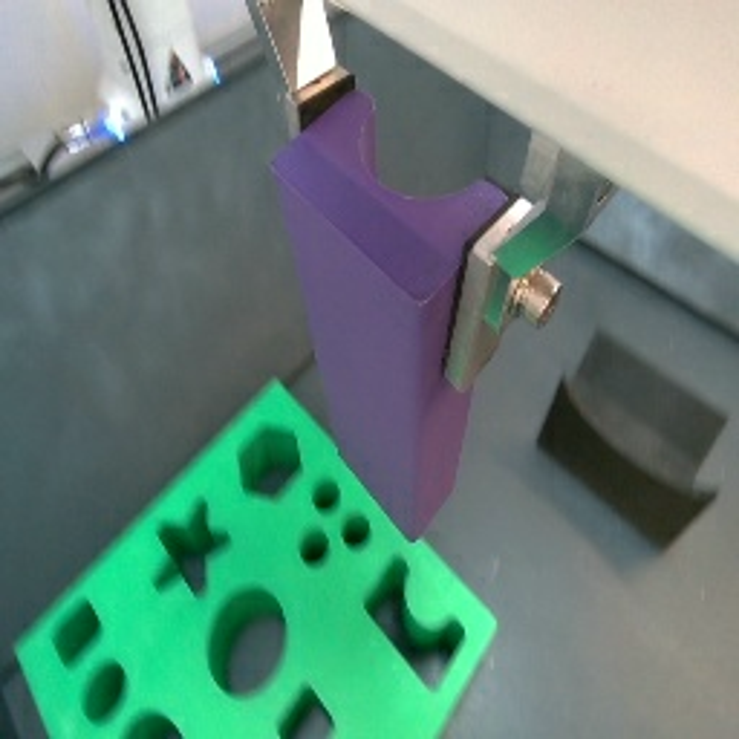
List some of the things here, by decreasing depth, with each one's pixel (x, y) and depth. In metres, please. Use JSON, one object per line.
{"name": "black curved block", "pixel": [636, 437], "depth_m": 0.414}
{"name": "green shape sorter board", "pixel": [264, 593], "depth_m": 0.320}

